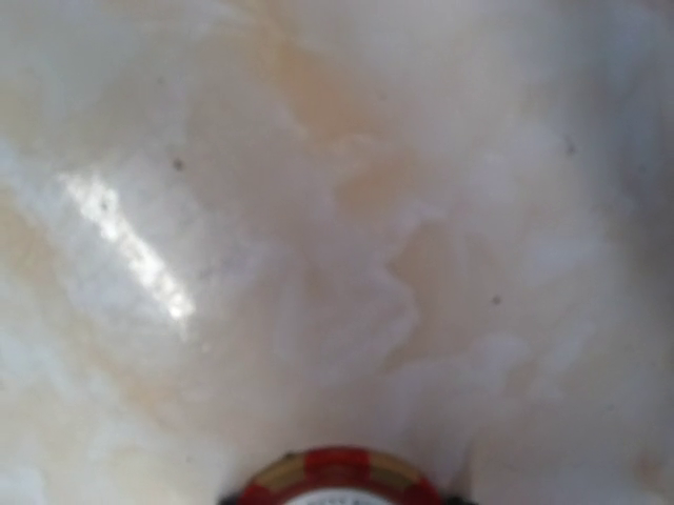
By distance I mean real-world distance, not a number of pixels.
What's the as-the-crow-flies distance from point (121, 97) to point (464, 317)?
59 mm
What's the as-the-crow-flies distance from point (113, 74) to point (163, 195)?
18 mm
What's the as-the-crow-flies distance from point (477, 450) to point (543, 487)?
18 mm
